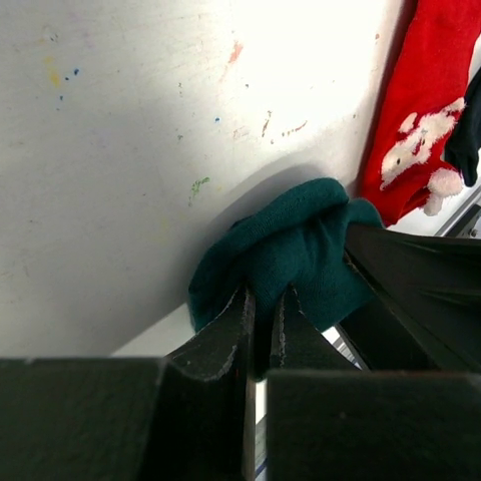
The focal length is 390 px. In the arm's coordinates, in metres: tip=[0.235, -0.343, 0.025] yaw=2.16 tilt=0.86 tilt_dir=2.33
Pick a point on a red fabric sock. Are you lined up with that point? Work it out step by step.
Red fabric sock: pixel (406, 175)
Spot straight below the gripper: (236, 265)
Offset right in the picture ≈ 0.116 m
Offset up in the picture ≈ -0.008 m (measured parallel to the ground, though from here the point appears above the landing spot)
Picture right, in the arm's axes = (cos(yaw), sin(yaw)) = (cos(2.16), sin(2.16)) = (-0.556, 0.831)
Picture up, in the arm's axes = (-sin(yaw), cos(yaw)) = (-0.831, -0.556)
Move = offset right × picture right + offset up × picture up = 0.116 × (-0.556, 0.831) + (-0.008) × (-0.831, -0.556) = (-0.058, 0.101) m
Target = tip + move = (0.235, -0.343) + (-0.058, 0.101) = (0.177, -0.242) m
Distance to move = √((-0.058)² + 0.101²) = 0.116 m
Lined up (within 0.02 m)? 0.116 ≥ 0.02, so no
